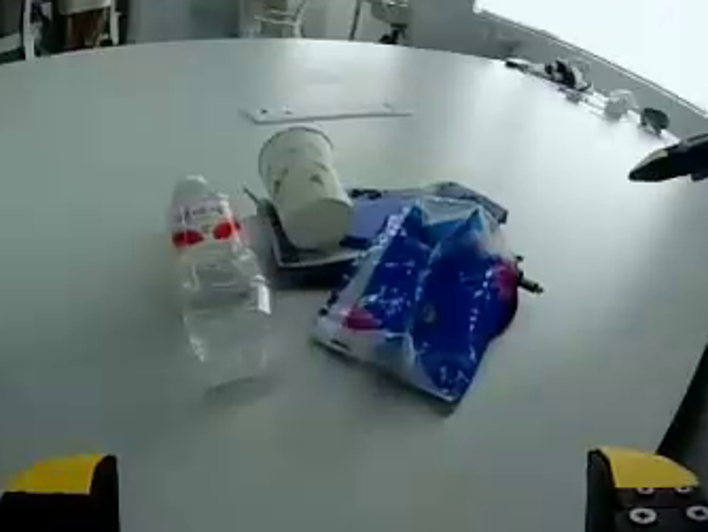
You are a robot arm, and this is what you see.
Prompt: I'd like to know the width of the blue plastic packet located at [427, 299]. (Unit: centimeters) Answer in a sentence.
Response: The physical width of the blue plastic packet located at [427, 299] comes out to 11.2 centimeters.

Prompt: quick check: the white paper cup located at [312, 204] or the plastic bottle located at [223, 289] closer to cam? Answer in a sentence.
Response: Looking at the white paper cup located at [312, 204] and the plastic bottle located at [223, 289], what sits nearer the lens is the plastic bottle.

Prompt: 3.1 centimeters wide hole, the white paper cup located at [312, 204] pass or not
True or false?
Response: false

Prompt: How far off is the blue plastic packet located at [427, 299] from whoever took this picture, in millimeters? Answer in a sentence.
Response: The depth of the blue plastic packet located at [427, 299] is 293 millimeters.

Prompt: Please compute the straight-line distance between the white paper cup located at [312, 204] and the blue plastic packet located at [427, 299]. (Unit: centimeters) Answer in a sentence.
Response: The segment joining the white paper cup located at [312, 204] and the blue plastic packet located at [427, 299] has a length of 10.3 centimeters.

